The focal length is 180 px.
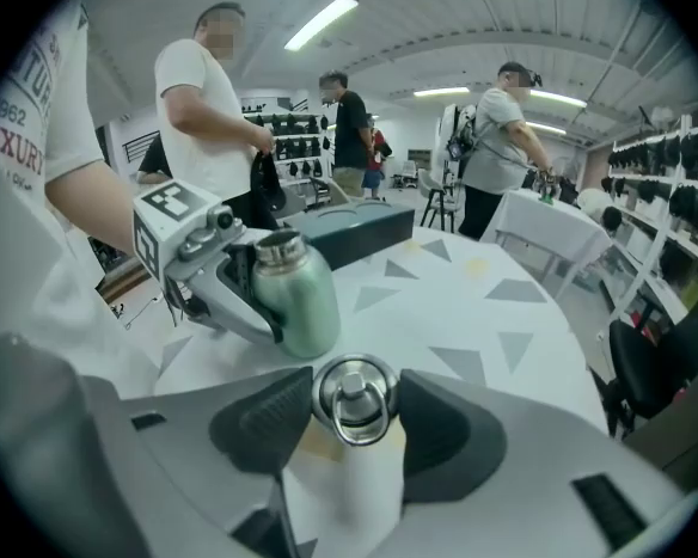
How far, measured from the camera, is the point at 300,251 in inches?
5.34

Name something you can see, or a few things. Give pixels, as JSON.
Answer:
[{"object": "lid", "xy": [354, 404]}]

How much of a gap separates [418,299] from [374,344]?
97 millimetres

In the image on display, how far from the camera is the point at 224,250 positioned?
0.559 ft

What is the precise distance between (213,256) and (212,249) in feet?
0.036

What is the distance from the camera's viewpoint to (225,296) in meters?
0.128

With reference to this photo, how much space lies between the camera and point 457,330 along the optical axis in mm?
192

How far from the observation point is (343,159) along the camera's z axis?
147.0 centimetres

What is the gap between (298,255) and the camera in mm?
134

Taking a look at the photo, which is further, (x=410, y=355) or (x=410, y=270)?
(x=410, y=270)

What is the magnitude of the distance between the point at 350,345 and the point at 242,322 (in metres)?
0.117

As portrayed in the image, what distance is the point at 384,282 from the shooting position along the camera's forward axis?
0.919ft

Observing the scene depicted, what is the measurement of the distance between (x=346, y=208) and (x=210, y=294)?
33.3cm

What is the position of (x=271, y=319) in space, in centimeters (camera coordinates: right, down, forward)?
(-6.1, 3.2, 13.4)

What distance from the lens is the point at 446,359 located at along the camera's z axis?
0.166m

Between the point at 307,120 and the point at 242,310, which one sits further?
the point at 307,120

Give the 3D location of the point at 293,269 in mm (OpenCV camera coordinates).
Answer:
(-42, -7, 132)

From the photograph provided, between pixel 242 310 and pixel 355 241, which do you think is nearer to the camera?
pixel 242 310
